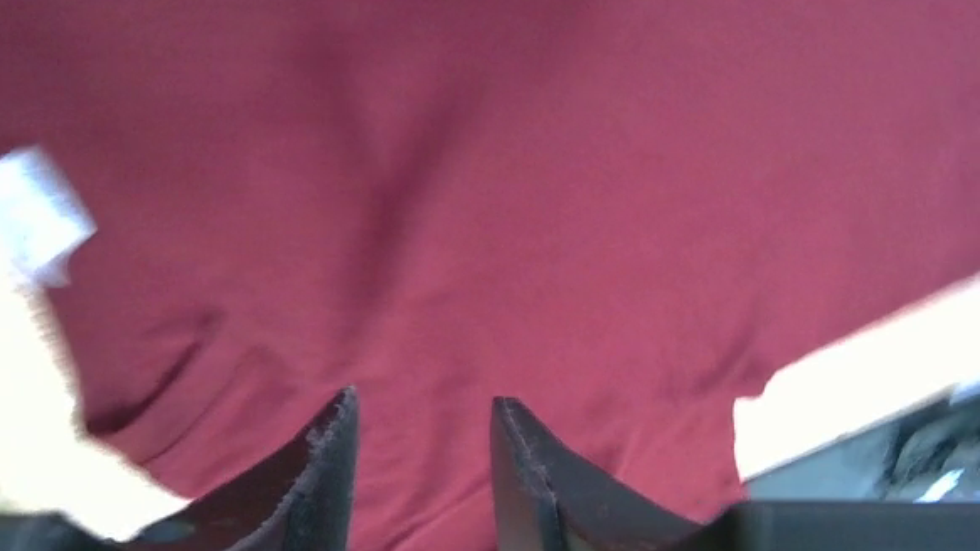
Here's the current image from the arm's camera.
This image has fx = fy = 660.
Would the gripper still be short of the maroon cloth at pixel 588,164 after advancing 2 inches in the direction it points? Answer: Yes
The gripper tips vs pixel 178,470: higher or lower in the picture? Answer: Higher
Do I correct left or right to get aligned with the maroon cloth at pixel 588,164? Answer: Right
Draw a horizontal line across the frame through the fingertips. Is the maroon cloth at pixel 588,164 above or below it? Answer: Above
